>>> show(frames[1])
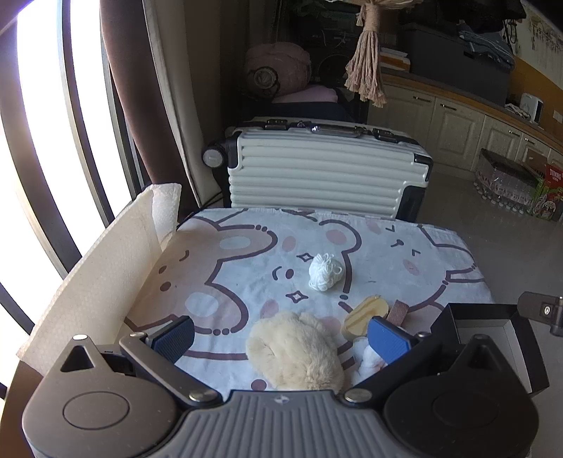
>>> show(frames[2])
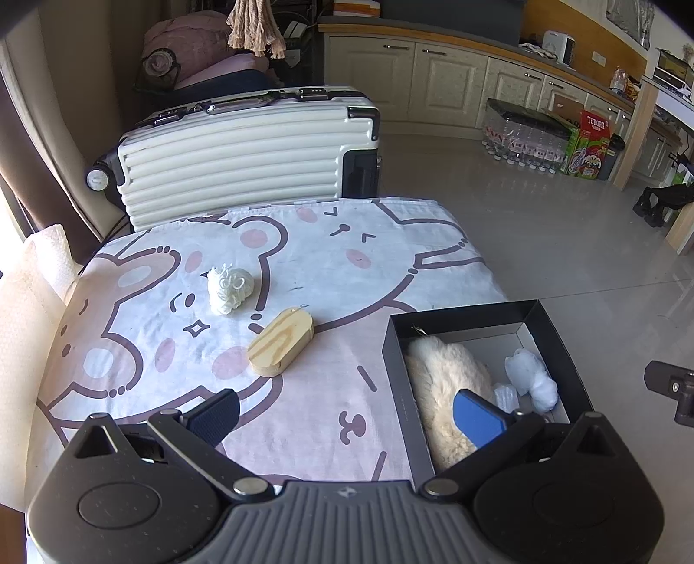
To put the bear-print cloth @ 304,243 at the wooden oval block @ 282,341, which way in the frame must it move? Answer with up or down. Down.
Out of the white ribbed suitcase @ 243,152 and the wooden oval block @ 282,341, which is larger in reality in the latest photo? The white ribbed suitcase.
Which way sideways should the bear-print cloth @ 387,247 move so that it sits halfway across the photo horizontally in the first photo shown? Left.
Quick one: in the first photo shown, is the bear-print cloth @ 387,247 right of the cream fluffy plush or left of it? Right.
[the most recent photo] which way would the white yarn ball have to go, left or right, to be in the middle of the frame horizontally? Right.
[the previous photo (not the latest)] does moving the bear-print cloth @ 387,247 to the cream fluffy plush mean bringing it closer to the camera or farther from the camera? Closer.
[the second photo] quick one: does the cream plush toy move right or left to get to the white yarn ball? Left.
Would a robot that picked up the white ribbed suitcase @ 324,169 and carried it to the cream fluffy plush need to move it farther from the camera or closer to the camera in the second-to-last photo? Closer.
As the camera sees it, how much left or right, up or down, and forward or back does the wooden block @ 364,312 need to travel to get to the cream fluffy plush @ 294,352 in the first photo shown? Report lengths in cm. 11.7 cm left, then 2.5 cm down, then 9.9 cm back.
